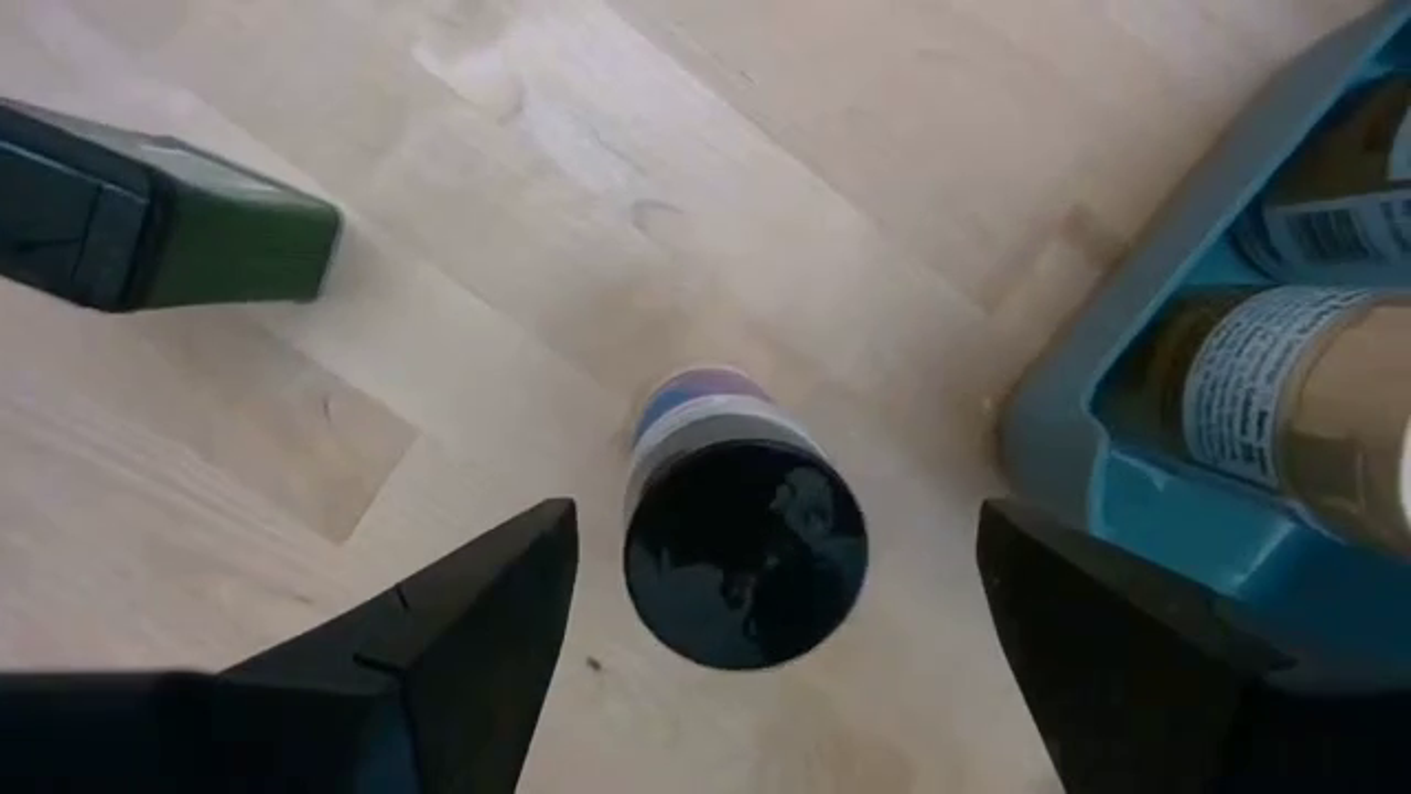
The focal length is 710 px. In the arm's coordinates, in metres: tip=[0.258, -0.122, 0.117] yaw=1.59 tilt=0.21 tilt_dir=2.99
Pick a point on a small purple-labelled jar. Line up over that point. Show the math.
Small purple-labelled jar: pixel (739, 530)
Where the gripper would land: (772, 502)
Gap right in the picture ≈ -0.006 m
Gap up in the picture ≈ -0.005 m
Picture right, in the arm's axes = (cos(yaw), sin(yaw)) = (cos(1.59), sin(1.59)) = (-0.019, 1.000)
Picture up, in the arm's axes = (-sin(yaw), cos(yaw)) = (-1.000, -0.019)
Move = gap right × picture right + gap up × picture up = -0.006 × (-0.019, 1.000) + (-0.005) × (-1.000, -0.019) = (0.005, -0.006) m
Goal = tip + move = (0.258, -0.122) + (0.005, -0.006) = (0.263, -0.128) m
Length of the move = √(0.005² + (-0.006)²) = 0.008 m
Lined up already (within 0.02 m)? 0.008 < 0.02, so yes
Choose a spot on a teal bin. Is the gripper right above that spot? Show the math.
Teal bin: pixel (1063, 433)
Where the gripper would land: (772, 502)
Gap right in the picture ≈ 0.086 m
Gap up in the picture ≈ -0.004 m
Picture right, in the arm's axes = (cos(yaw), sin(yaw)) = (cos(1.59), sin(1.59)) = (-0.019, 1.000)
Picture up, in the arm's axes = (-sin(yaw), cos(yaw)) = (-1.000, -0.019)
Move = gap right × picture right + gap up × picture up = 0.086 × (-0.019, 1.000) + (-0.004) × (-1.000, -0.019) = (0.002, 0.086) m
Goal = tip + move = (0.258, -0.122) + (0.002, 0.086) = (0.260, -0.036) m
Length of the move = √(0.002² + 0.086²) = 0.086 m
Lined up (within 0.02 m)? 0.086 ≥ 0.02, so no
